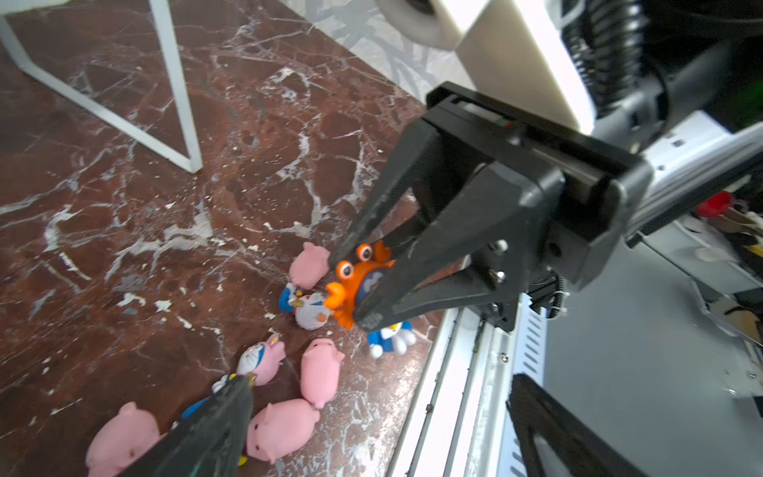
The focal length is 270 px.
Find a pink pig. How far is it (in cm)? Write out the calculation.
Location: (282, 426)
Endpoints: (259, 412), (300, 447)
Size in the image = √((300 - 259)² + (447 - 412)²) = 54 px
True size ≈ 3.7 cm
Distance from the camera = focal length × true size / size in the image = 270 × 3.7 / 54 = 18.5 cm
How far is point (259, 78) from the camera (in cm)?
40.1
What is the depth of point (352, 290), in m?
0.118
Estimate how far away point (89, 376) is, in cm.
18.2
